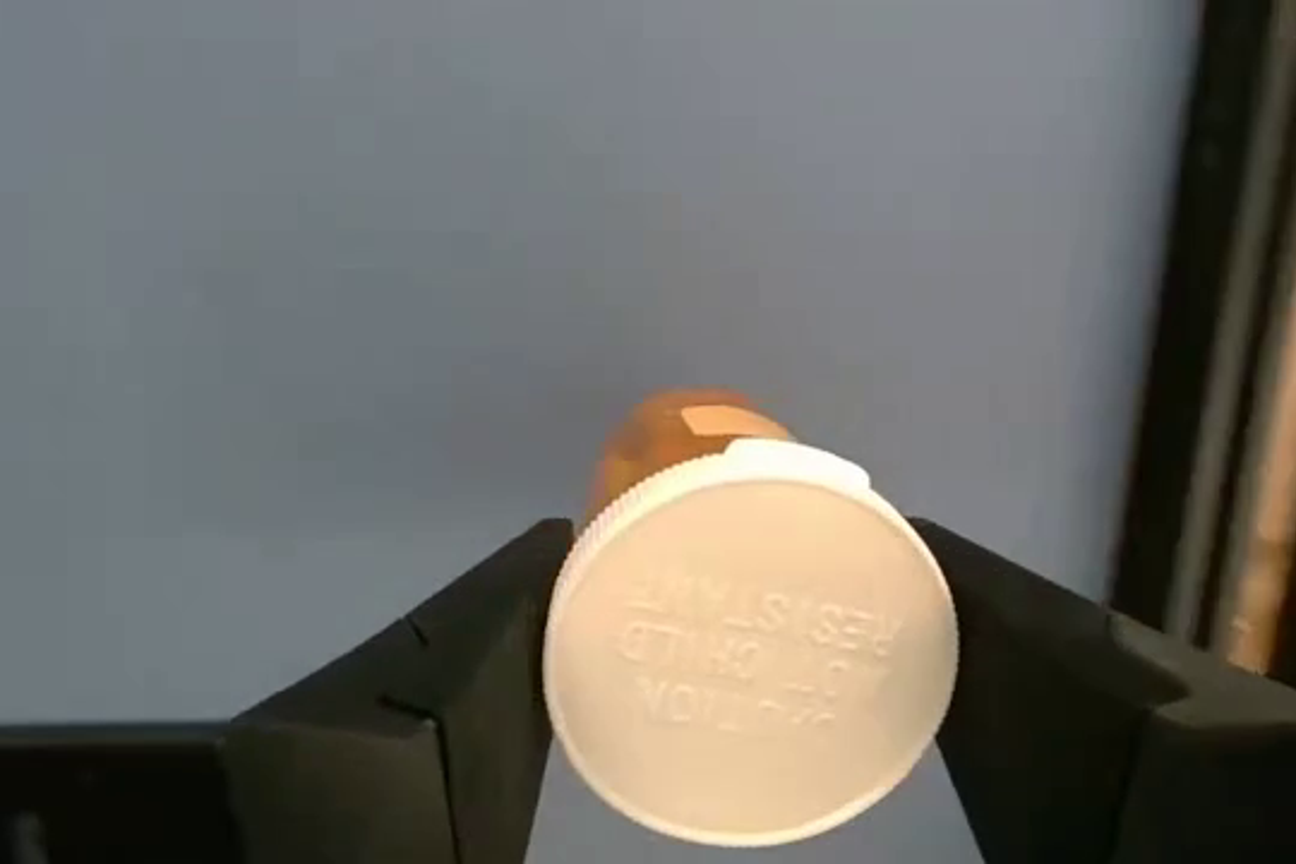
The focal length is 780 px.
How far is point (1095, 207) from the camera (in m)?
0.179
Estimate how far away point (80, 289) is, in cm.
14.8
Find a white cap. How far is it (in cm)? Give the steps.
Location: (752, 634)
Opposite edges: (565, 563), (945, 713)
Span in pixels = √((945 - 565)² + (713 - 563)²) = 409 px
Actual span ≈ 4.4 cm
Depth = focal length · actual span / span in pixels = 780 · 4.4 / 409 = 8.4 cm
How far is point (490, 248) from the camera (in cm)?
15.9
